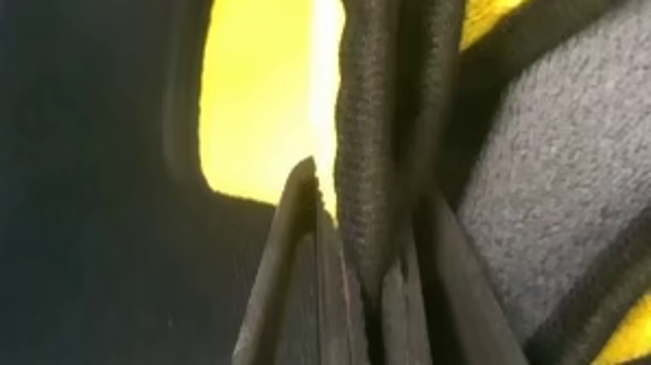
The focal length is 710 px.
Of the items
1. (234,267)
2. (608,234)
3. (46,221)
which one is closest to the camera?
(608,234)

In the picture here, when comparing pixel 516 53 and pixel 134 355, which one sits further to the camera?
pixel 134 355

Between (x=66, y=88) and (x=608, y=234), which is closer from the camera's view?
(x=608, y=234)

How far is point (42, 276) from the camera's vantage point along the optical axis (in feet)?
0.69

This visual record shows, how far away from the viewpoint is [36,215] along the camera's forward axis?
0.691 feet

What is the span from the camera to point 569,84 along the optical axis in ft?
0.44

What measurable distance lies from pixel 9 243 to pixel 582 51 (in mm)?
171

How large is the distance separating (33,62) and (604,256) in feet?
0.56

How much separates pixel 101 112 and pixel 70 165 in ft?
0.06

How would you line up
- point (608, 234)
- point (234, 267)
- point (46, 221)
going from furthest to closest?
point (46, 221) → point (234, 267) → point (608, 234)

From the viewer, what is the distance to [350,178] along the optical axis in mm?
105

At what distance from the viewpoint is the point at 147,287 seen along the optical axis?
7.74 inches

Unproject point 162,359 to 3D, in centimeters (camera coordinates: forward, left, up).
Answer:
(19.4, 4.5, -4.9)

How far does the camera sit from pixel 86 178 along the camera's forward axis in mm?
205

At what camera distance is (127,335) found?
198 mm

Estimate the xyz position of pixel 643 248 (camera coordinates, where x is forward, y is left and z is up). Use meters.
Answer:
(0.128, -0.057, -0.012)

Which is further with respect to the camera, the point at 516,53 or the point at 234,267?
the point at 234,267

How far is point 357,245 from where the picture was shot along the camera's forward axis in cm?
10.2

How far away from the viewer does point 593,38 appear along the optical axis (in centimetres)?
13.3

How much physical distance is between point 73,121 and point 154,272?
0.171 feet

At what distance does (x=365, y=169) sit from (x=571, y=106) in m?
0.05

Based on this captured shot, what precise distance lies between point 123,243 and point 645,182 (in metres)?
0.14

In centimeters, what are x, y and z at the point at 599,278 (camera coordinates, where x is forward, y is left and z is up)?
(13.2, -5.0, -1.8)
